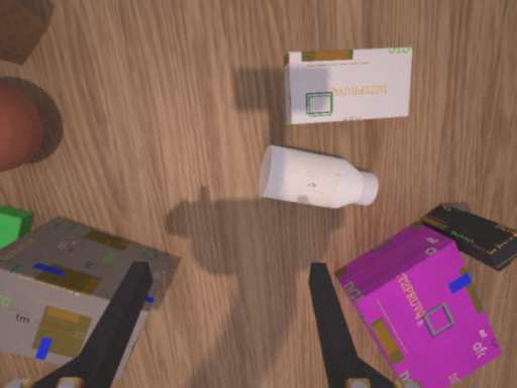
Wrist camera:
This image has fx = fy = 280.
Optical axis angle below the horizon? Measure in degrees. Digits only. 74
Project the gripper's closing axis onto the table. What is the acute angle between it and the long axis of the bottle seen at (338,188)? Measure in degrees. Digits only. 11
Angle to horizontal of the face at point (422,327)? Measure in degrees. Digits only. 0
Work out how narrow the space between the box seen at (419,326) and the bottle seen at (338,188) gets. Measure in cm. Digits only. 6
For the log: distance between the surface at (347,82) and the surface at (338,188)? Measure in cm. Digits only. 9
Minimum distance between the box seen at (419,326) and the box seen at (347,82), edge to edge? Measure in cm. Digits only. 11
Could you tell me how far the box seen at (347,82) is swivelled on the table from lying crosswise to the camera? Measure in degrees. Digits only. 4
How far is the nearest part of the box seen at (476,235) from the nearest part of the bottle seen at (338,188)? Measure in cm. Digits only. 8
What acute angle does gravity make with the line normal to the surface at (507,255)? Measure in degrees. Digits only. 0
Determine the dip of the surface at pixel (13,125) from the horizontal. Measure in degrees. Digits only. 63
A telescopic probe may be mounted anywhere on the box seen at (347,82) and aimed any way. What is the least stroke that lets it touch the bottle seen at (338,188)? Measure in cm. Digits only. 2
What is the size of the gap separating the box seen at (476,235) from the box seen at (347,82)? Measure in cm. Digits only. 11
